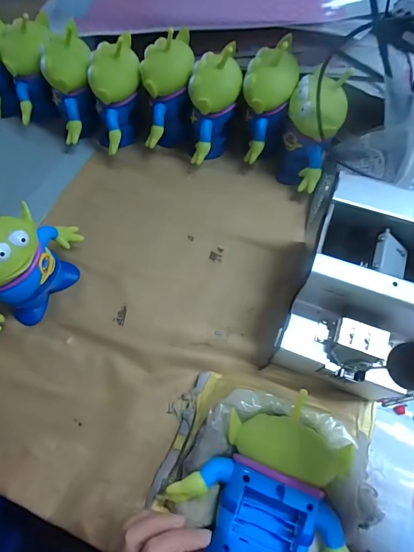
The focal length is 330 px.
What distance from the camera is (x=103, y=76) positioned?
460 millimetres

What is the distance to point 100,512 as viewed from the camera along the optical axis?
0.336 meters

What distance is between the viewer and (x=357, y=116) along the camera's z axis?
510mm

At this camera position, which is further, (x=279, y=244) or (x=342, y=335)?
(x=279, y=244)

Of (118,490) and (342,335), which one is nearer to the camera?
(342,335)

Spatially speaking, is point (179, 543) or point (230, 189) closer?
point (179, 543)

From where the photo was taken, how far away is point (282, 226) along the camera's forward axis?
0.480 meters

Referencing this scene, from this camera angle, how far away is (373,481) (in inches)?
13.28

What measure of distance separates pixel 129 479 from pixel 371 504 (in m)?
0.241

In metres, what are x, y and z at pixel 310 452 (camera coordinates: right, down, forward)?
(0.090, 0.154, 0.287)

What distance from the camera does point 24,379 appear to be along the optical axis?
39.4 centimetres

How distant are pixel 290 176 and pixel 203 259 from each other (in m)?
0.197

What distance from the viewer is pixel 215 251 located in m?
0.459

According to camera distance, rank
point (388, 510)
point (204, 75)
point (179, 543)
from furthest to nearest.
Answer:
point (204, 75) → point (388, 510) → point (179, 543)

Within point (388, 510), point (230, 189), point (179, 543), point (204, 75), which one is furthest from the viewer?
point (230, 189)

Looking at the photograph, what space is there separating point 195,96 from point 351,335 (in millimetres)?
372

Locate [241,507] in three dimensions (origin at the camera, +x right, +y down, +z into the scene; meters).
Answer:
(0.030, 0.196, 0.280)

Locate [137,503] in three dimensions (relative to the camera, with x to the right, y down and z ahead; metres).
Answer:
(-0.072, 0.235, 0.341)

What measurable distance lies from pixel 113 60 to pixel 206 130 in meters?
0.162

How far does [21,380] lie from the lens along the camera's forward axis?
395mm

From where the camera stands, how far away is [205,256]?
45.6cm

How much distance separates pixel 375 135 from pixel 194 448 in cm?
43.5

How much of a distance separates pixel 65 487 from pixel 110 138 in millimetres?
461
